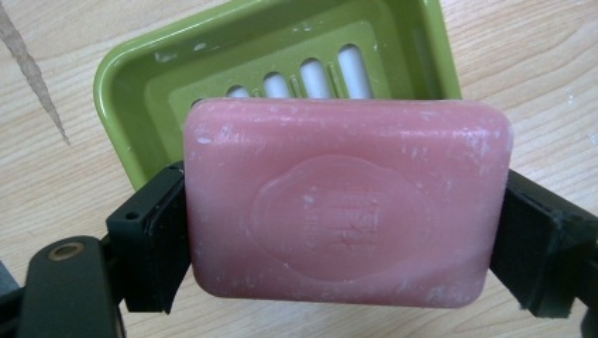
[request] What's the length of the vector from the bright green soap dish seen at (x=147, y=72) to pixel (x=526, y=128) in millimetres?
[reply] approximately 173 mm
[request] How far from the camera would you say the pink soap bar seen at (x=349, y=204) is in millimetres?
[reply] approximately 70 mm
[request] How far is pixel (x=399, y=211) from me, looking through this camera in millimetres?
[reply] approximately 70 mm
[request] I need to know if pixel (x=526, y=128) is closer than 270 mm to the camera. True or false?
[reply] true
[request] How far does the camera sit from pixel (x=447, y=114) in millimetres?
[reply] approximately 65 mm
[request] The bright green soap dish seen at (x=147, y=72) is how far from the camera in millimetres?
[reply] approximately 118 mm
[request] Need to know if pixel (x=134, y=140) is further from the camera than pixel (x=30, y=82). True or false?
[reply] false
